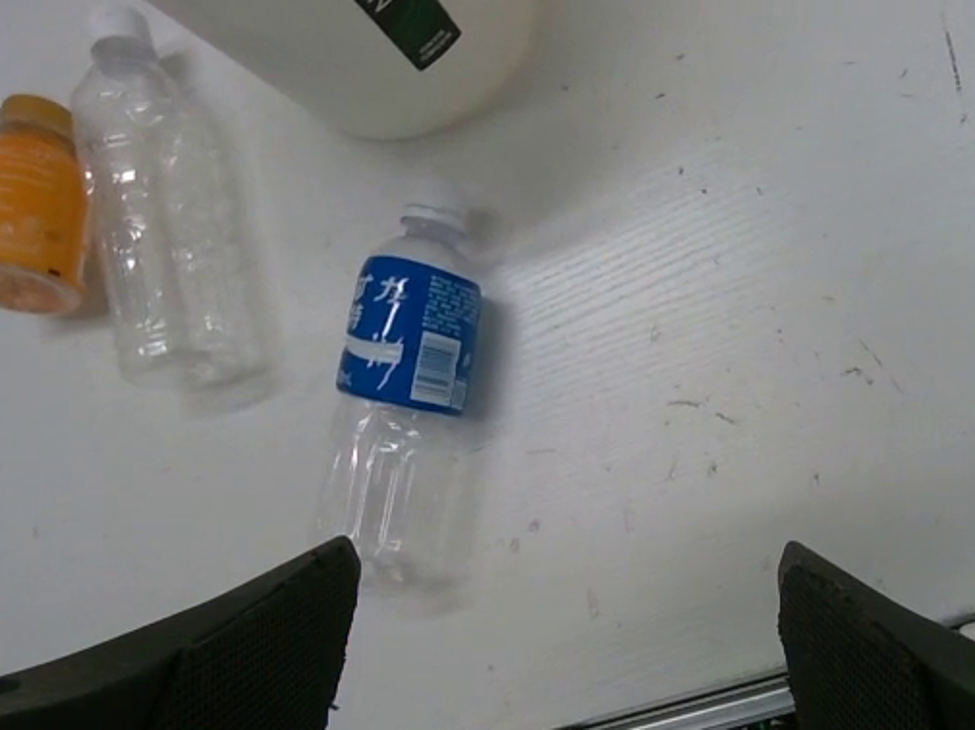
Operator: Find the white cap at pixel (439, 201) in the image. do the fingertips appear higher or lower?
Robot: lower
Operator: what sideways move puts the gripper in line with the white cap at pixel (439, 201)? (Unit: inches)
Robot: 2.9 inches to the left
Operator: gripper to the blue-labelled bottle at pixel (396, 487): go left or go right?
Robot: left
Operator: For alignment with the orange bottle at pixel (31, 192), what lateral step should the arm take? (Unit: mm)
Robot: 305 millimetres to the left
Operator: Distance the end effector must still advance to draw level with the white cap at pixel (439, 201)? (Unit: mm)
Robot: 257 millimetres
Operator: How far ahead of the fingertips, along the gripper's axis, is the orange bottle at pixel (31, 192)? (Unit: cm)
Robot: 29.5 centimetres
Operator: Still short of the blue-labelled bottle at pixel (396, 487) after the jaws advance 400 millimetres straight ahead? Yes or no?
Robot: no
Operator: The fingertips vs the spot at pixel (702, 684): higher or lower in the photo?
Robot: higher
